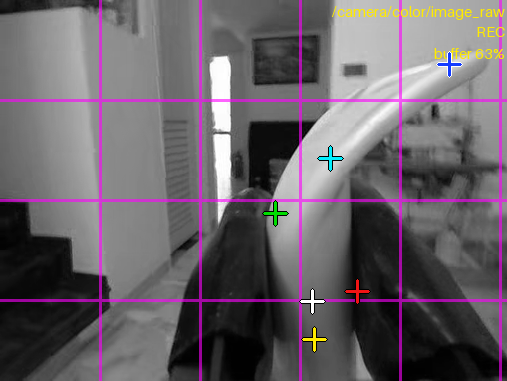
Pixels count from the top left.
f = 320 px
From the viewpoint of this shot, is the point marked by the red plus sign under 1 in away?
No

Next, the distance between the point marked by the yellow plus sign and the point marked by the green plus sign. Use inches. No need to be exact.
1

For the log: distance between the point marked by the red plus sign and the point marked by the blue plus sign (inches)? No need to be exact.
2

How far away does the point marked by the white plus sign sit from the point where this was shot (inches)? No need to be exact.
3

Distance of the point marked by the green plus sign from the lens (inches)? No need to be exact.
3

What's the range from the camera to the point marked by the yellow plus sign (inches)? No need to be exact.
3

